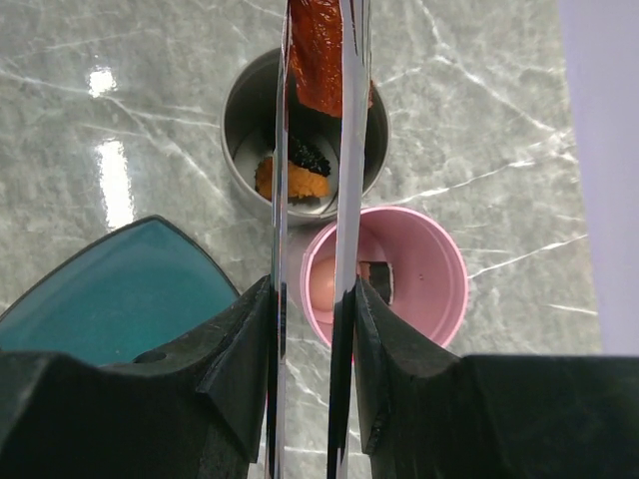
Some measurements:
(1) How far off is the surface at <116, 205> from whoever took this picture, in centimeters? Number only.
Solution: 35.8
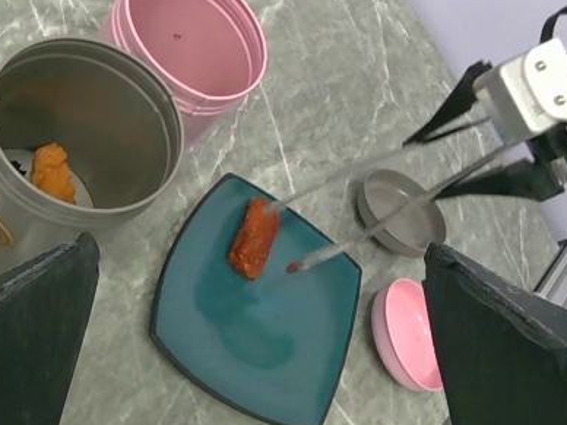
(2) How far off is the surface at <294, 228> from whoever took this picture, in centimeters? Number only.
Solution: 53.9
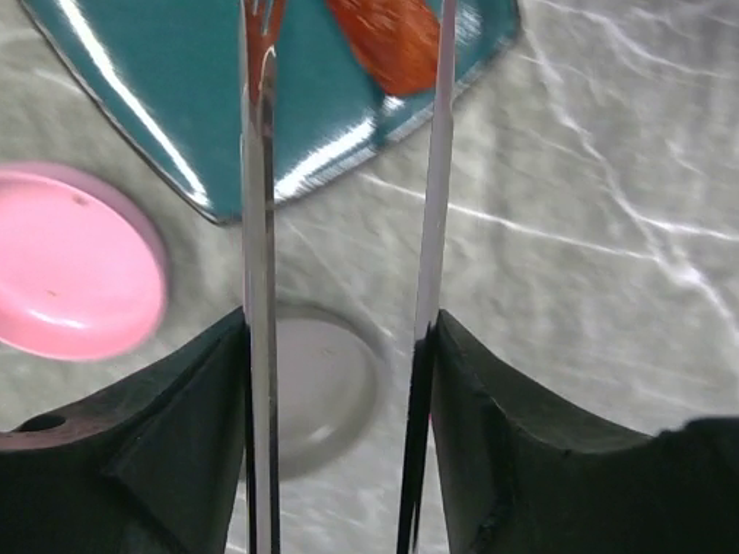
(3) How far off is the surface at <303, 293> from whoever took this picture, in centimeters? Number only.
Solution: 31.7
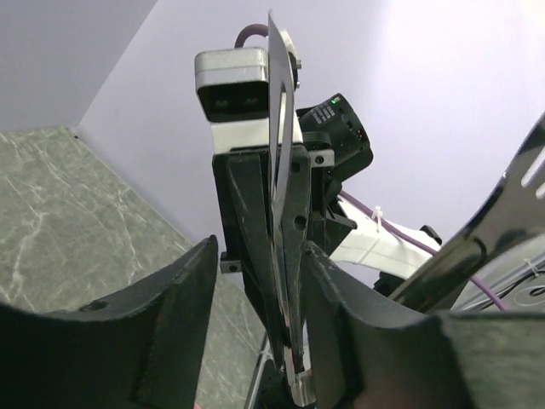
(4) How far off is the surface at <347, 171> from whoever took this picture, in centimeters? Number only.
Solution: 30.8
